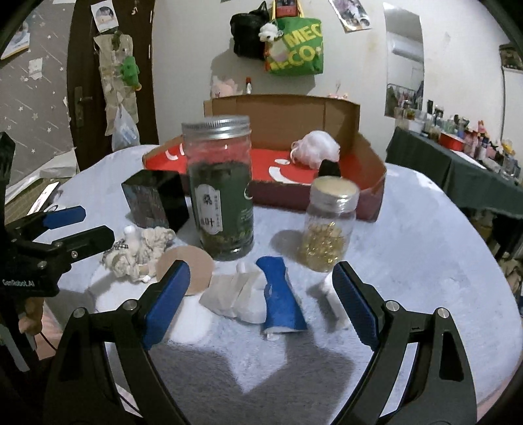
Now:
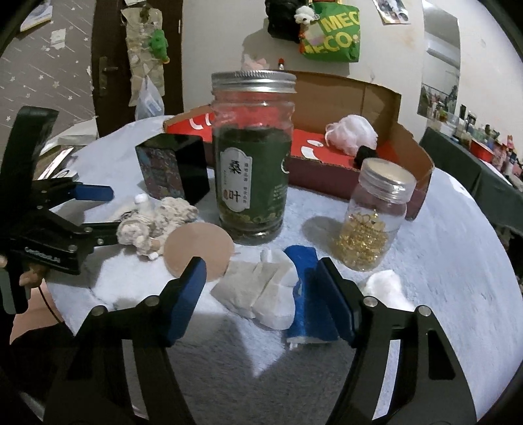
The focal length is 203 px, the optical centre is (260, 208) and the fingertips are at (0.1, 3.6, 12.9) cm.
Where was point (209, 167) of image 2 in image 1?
[187, 195]
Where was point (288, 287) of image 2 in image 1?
[259, 290]
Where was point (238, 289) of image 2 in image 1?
[220, 296]
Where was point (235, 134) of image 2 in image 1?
[205, 173]
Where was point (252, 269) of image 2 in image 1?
[230, 279]
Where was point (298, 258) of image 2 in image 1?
[268, 266]
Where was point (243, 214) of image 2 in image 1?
[218, 236]
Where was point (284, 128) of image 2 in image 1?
[244, 164]
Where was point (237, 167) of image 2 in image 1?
[208, 199]
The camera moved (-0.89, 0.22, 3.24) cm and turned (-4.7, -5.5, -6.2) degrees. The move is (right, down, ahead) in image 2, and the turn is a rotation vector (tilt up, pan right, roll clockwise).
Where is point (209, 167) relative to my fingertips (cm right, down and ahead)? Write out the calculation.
Match in image 1: (187, 195)
Lens distortion: small
With the camera's turn undone = (187, 195) rotated by (4.7, 5.5, 6.2) degrees = (210, 172)
Disparity in y = 172 - 167 = 5 px, too small to triangulate
Depth: about 26.3 cm
Right of the camera: about -6.8 cm
Down from the camera: about -5.6 cm
Offset = (right, down, depth) - fingertips = (-6.8, -5.6, 26.3) - (0.1, 3.6, 12.9) = (-6.9, -9.2, 13.4) cm
If I closed now, would that point be between the fingertips? no
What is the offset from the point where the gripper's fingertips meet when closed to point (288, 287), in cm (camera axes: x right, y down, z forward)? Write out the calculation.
Match in image 1: (259, 290)
Lens distortion: too large to triangulate
Depth: about 11.1 cm
Right of the camera: about 1.6 cm
Down from the camera: about 4.6 cm
Offset = (right, down, depth) - fingertips = (1.6, 4.6, 11.1) - (0.1, 3.6, 12.9) = (1.5, 1.0, -1.8) cm
If I closed now, would that point be between the fingertips? yes
